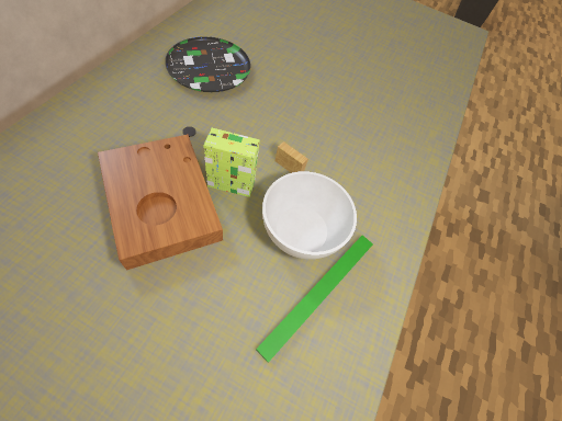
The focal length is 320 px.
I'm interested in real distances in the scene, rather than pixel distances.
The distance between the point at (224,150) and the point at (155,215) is 0.14 meters.
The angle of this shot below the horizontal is 59°.
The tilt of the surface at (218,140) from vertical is 90°.
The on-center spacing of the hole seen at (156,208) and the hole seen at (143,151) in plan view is 0.11 meters.
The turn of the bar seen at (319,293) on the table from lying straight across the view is 47°.
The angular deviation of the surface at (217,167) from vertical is 0°.
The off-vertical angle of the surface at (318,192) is 22°.
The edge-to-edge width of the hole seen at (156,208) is 0.05 meters.
